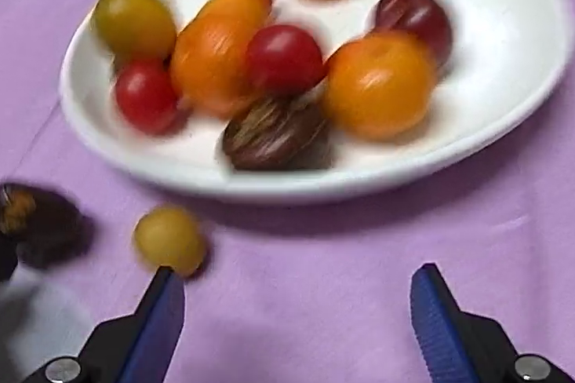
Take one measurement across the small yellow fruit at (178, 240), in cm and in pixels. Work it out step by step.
True size: about 2.8 cm
Edge pixels: (135, 227), (210, 251)
Size in pixels = sqrt((210 - 135)^2 + (251 - 227)^2) = 79 px
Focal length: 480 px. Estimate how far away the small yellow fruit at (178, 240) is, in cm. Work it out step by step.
Depth = focal length * true size / size in pixels = 480 * 2.8 / 79 = 17.0 cm
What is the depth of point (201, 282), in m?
0.17
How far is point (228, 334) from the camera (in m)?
0.15
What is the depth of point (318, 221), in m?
0.17
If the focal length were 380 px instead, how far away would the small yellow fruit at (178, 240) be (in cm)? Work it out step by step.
Depth = focal length * true size / size in pixels = 380 * 2.8 / 79 = 13.5 cm
